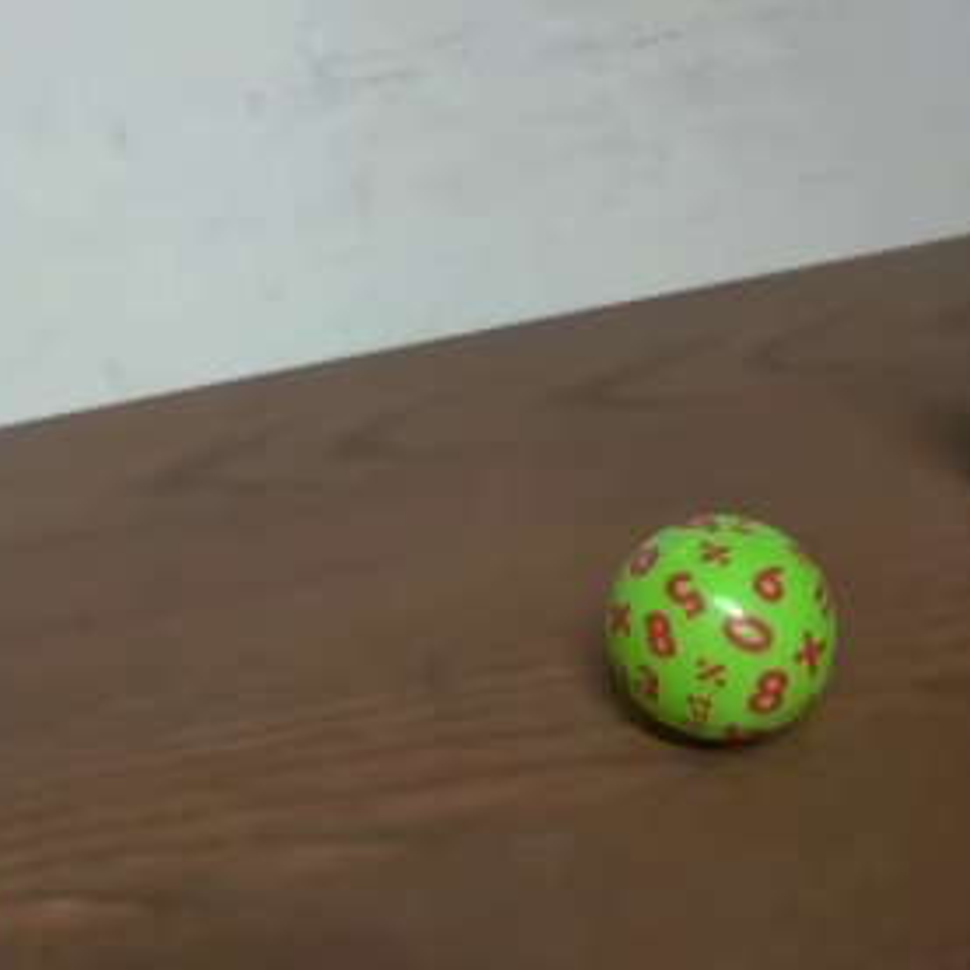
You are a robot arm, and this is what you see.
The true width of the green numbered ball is 2.5 inches.
